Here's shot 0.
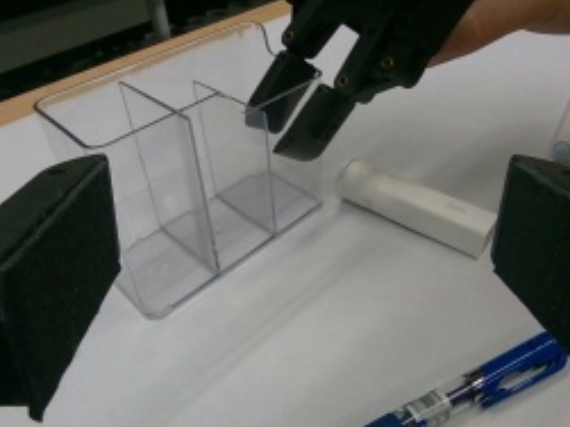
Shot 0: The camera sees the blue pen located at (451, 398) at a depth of 0.197 m.
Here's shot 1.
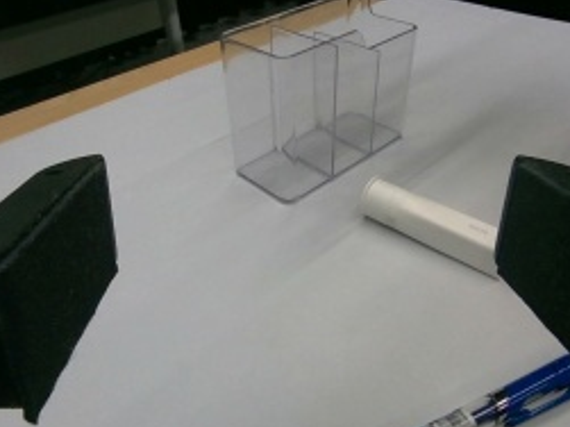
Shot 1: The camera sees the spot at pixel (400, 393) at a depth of 0.223 m.
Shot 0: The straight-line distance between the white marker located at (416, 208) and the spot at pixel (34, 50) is 1.733 m.
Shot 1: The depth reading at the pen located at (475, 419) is 0.202 m.
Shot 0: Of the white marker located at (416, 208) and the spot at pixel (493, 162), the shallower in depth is the white marker located at (416, 208).
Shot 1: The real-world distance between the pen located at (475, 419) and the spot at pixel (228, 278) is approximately 0.143 m.
